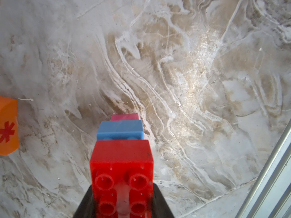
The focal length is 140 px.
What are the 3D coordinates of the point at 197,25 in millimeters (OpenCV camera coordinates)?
(49, -77, 151)

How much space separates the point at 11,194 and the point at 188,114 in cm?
27.7

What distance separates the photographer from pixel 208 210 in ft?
0.74

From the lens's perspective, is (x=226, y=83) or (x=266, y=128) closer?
(x=226, y=83)

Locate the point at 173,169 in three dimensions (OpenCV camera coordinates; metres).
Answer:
(0.035, 0.075, 0.199)

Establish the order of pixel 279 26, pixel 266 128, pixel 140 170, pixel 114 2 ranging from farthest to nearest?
pixel 266 128, pixel 279 26, pixel 114 2, pixel 140 170

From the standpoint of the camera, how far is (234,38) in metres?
0.16

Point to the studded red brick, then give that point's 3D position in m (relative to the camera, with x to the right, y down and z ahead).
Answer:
[121,167], at (-0.012, 0.027, 0.069)

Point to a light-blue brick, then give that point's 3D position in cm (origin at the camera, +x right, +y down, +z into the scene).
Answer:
[120, 129], at (-1.8, 1.4, 9.7)

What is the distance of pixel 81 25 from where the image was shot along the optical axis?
137 millimetres

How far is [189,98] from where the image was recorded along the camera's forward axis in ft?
0.56

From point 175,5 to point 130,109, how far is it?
0.11 m

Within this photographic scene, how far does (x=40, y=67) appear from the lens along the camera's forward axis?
0.14 m

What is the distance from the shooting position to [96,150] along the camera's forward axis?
0.07m

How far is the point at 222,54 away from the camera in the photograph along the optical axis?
162mm

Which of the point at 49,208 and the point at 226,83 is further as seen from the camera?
the point at 49,208

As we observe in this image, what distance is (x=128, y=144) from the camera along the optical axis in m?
0.08

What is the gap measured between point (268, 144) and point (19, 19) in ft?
1.02

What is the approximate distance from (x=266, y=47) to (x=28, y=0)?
0.24 meters
